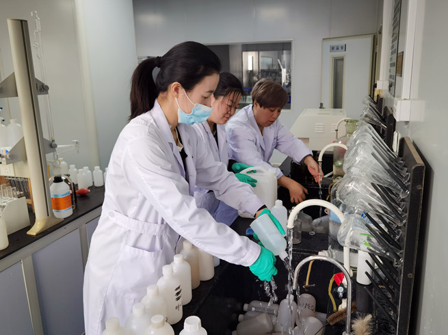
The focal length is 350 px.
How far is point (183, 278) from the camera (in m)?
1.079
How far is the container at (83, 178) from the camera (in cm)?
241.1
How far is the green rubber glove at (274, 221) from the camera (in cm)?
122.0
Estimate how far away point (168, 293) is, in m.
0.998
